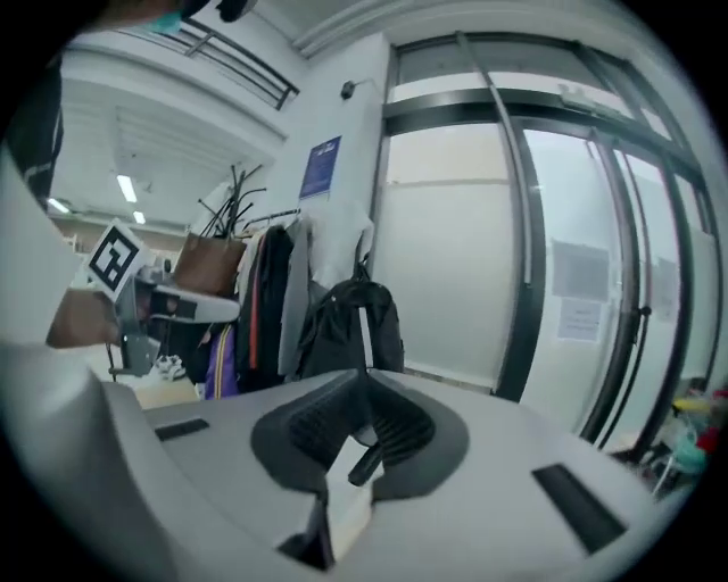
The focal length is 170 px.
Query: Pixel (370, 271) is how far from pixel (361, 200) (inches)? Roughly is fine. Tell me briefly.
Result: 19 inches or so.
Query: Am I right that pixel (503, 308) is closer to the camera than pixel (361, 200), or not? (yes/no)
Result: yes
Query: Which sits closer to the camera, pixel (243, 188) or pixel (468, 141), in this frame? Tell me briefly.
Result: Should be pixel (468, 141).
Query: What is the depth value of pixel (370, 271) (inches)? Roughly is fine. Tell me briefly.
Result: About 46 inches from the camera.
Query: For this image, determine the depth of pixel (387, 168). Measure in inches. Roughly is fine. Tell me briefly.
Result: The camera is 46 inches from pixel (387, 168).
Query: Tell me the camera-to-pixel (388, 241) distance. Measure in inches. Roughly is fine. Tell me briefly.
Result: The camera is 45 inches from pixel (388, 241).
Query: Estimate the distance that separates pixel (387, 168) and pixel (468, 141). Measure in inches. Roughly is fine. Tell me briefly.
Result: Estimated: 25 inches.
